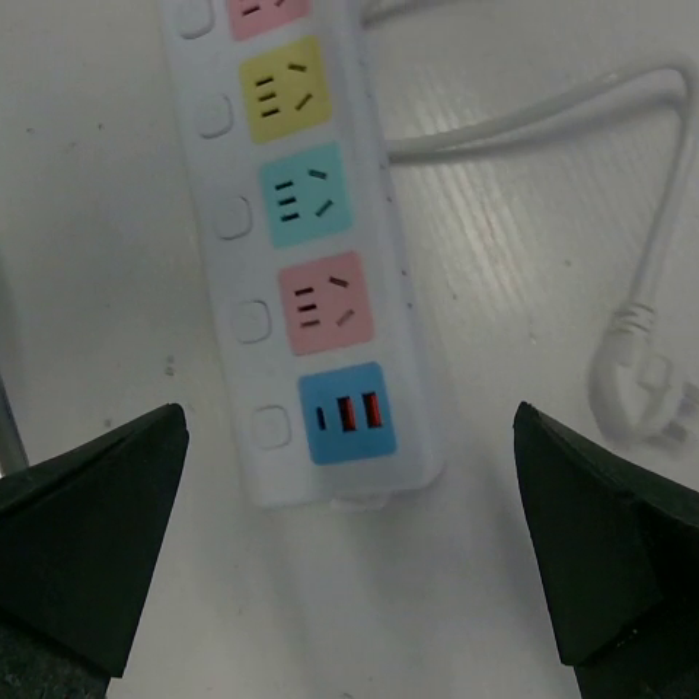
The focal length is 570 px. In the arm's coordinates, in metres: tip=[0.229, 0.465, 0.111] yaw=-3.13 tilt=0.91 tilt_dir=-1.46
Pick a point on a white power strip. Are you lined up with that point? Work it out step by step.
White power strip: pixel (318, 328)
Going straight down, the gripper lands at: (378, 400)
Error right in the picture ≈ -0.024 m
Error up in the picture ≈ 0.027 m
Picture right, in the arm's axes = (cos(yaw), sin(yaw)) = (cos(-3.13), sin(-3.13)) = (-1.000, -0.012)
Picture up, in the arm's axes = (-sin(yaw), cos(yaw)) = (0.012, -1.000)
Move = error right × picture right + error up × picture up = -0.024 × (-1.000, -0.012) + 0.027 × (0.012, -1.000) = (0.024, -0.027) m
Goal = tip + move = (0.229, 0.465) + (0.024, -0.027) = (0.253, 0.438) m
Distance to move = √(0.024² + (-0.027)²) = 0.036 m
Lined up (within 0.02 m)? 0.036 ≥ 0.02, so no
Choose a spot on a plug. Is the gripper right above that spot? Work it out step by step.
Plug: pixel (644, 404)
Going straight down, the gripper lands at: (378, 400)
Error right in the picture ≈ 0.097 m
Error up in the picture ≈ -0.001 m
Picture right, in the arm's axes = (cos(yaw), sin(yaw)) = (cos(-3.13), sin(-3.13)) = (-1.000, -0.012)
Picture up, in the arm's axes = (-sin(yaw), cos(yaw)) = (0.012, -1.000)
Move = error right × picture right + error up × picture up = 0.097 × (-1.000, -0.012) + (-0.001) × (0.012, -1.000) = (-0.097, 0.000) m
Goal = tip + move = (0.229, 0.465) + (-0.097, 0.000) = (0.132, 0.465) m
Distance to move = √((-0.097)² + 0.000²) = 0.097 m
Lined up (within 0.02 m)? 0.097 ≥ 0.02, so no
